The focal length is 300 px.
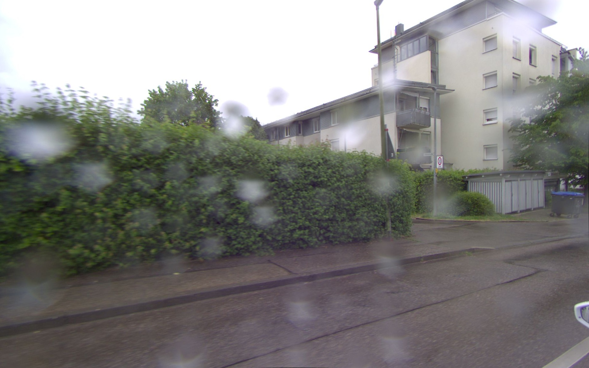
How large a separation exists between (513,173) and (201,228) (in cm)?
1793

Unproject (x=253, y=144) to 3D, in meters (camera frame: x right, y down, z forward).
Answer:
(-0.87, -0.81, 6.14)

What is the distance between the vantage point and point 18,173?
4.17 meters

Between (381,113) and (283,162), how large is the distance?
10.7 feet

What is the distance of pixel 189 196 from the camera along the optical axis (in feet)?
17.5

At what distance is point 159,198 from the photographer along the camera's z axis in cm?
519

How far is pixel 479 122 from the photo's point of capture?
2430 cm

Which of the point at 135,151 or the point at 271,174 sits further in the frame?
the point at 271,174

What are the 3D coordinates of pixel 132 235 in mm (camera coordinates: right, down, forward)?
(-2626, 760, 4844)

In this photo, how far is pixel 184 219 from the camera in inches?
213

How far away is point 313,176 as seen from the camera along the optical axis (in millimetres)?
6719

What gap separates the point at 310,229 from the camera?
6754 millimetres

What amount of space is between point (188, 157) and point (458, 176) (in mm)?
16495

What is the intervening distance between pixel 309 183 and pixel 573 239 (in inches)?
327

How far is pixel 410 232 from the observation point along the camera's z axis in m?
9.21

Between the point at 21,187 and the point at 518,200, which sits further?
the point at 518,200

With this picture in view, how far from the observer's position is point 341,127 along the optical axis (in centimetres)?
2728

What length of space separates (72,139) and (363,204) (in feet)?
19.5

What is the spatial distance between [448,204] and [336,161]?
34.8ft

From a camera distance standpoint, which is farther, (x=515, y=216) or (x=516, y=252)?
(x=515, y=216)

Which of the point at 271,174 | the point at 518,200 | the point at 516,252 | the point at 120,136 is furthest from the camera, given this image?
the point at 518,200

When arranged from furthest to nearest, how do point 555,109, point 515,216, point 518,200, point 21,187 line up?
point 555,109
point 518,200
point 515,216
point 21,187

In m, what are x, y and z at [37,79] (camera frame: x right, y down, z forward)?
(-3.66, -1.44, 4.26)
